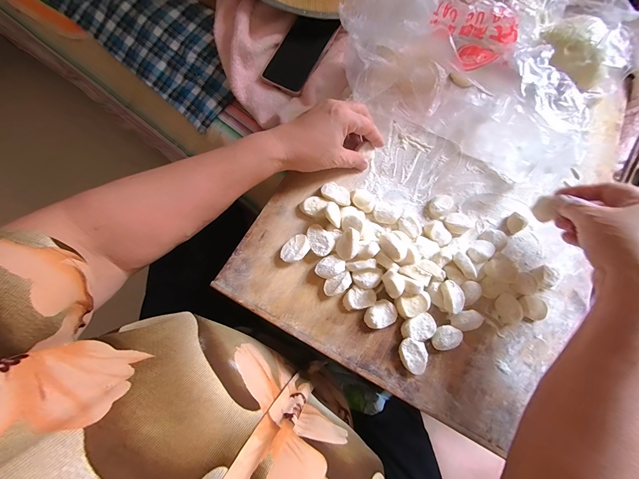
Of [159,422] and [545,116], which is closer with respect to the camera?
[159,422]

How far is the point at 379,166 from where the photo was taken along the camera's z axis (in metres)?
0.366

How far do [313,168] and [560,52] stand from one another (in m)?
0.404

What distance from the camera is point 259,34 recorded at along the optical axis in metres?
0.461

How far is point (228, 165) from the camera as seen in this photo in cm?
26.6

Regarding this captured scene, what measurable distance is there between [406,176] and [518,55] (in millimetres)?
174

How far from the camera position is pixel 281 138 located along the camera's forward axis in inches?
11.31

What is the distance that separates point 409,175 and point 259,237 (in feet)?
0.674

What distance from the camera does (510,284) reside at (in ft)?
1.024

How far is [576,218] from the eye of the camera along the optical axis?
0.896 feet

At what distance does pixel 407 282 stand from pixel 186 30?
567 millimetres

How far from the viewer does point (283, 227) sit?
32.9cm

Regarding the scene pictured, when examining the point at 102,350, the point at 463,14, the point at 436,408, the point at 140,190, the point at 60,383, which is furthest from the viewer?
the point at 463,14

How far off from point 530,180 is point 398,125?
189 mm

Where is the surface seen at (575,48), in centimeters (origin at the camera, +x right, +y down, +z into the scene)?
(35.7, -26.7, 39.5)

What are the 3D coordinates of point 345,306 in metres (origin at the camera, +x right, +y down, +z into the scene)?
(0.028, 0.071, 0.302)

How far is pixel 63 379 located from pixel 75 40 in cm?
69.5

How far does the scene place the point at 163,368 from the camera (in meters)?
0.201

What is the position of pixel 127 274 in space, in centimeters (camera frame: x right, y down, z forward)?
(-18.4, 3.3, 27.2)

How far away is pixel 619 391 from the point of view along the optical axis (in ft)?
0.640

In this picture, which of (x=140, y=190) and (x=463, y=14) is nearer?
(x=140, y=190)

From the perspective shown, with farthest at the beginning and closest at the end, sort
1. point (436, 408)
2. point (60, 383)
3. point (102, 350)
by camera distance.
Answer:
1. point (436, 408)
2. point (102, 350)
3. point (60, 383)

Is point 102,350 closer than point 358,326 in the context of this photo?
Yes
